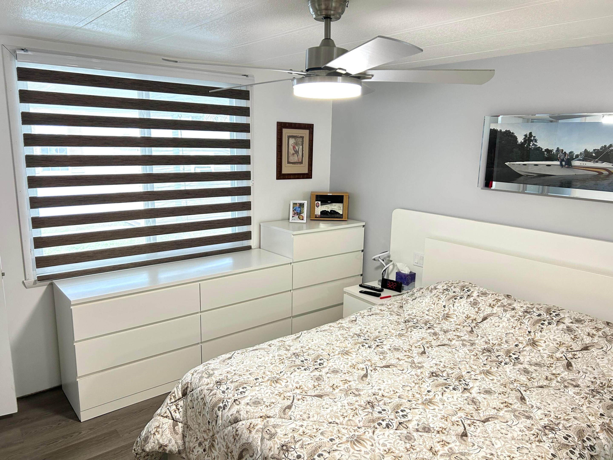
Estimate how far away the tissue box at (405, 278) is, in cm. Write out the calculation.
Edge pixels: (395, 278), (415, 278)
Real size ≈ 16.3 cm
Size in pixels = 415 − 395 = 20 px
Focal length ≈ 460 px
Distance from the camera = focal length × real size / size in pixels = 460 × 16.3 / 20 = 374.9 cm
